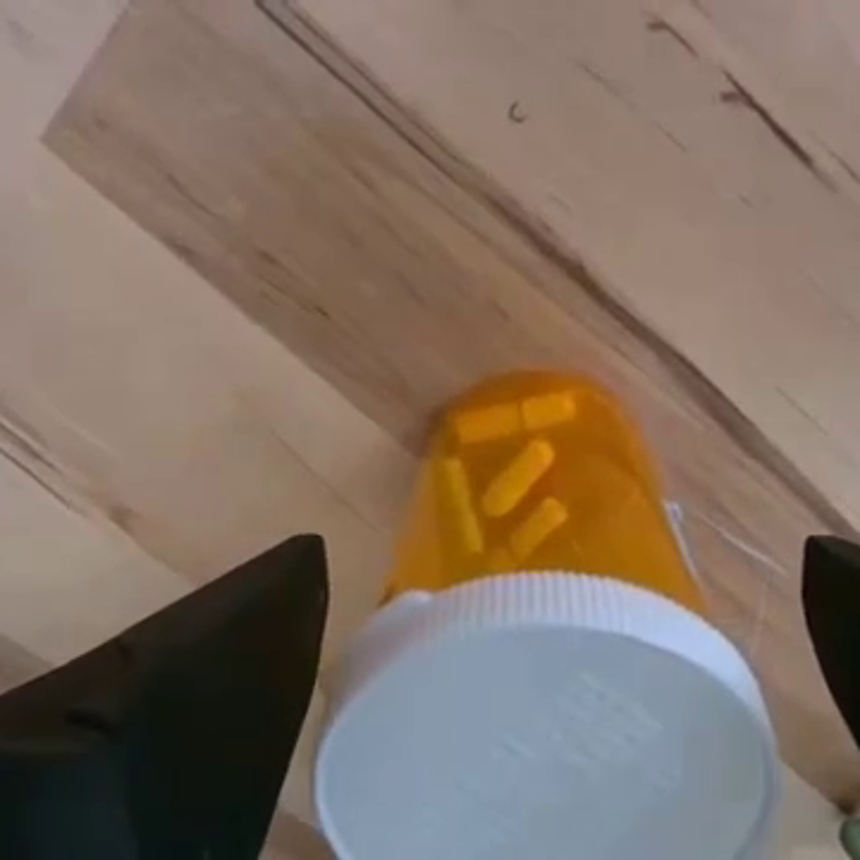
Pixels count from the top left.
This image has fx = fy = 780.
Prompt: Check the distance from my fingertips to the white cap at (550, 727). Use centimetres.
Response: Roughly 4.1 cm

